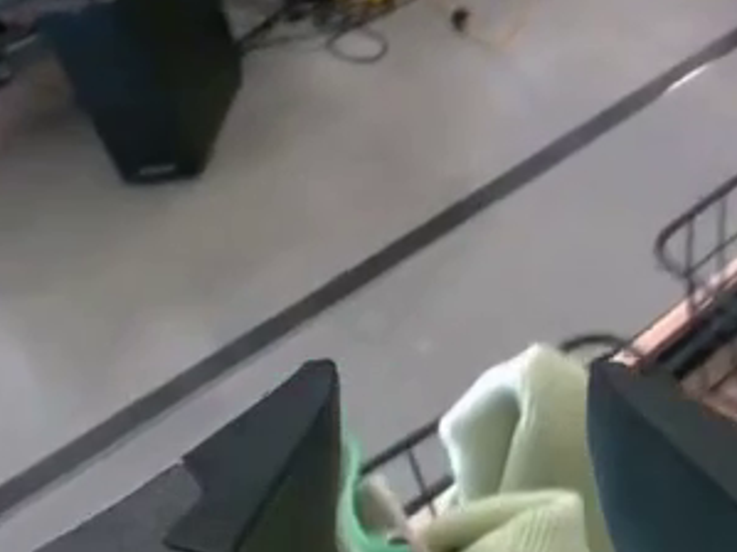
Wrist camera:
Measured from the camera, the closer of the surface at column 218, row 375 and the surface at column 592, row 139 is the surface at column 218, row 375.
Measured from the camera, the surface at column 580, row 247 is 1.81 m away.
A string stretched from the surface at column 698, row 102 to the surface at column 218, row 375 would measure 1.44 m.
